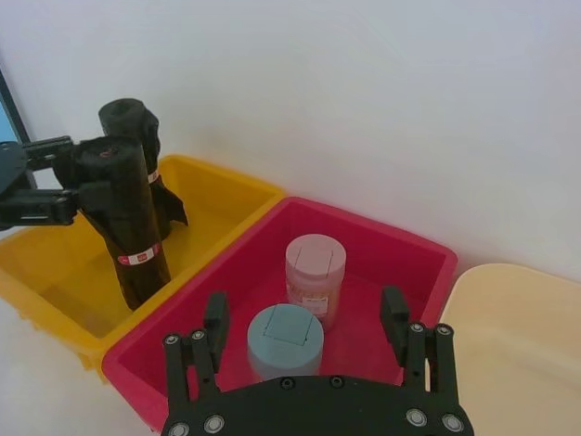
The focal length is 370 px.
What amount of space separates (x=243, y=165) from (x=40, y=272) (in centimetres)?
23.7

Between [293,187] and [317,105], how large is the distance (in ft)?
0.328

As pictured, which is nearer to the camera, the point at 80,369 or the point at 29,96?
the point at 80,369

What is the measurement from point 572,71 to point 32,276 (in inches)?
18.53

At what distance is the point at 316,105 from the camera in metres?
0.342

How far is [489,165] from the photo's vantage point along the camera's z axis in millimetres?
279

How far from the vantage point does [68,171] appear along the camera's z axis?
0.873 feet

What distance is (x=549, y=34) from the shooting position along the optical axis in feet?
0.730

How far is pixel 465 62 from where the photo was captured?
255mm

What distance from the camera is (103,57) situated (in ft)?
1.584

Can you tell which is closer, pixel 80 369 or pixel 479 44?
pixel 479 44

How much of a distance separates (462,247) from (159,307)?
261mm

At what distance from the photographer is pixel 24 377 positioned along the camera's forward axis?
30.1 cm

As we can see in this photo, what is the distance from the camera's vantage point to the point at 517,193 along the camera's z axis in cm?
27.7

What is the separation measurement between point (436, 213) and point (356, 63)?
0.483 ft

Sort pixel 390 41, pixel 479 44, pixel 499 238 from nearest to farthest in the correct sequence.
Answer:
pixel 479 44, pixel 390 41, pixel 499 238

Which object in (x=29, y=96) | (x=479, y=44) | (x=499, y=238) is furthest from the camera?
(x=29, y=96)

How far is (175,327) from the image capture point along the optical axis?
0.276 meters

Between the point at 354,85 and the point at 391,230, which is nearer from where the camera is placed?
the point at 354,85

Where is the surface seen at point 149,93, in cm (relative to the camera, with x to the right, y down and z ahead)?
(-18.0, -16.0, 46.5)

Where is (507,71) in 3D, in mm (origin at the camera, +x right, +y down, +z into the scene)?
(146, -99, 244)

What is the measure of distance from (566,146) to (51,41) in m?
0.649

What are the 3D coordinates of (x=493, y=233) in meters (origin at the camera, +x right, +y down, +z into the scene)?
(0.170, 0.013, 0.304)
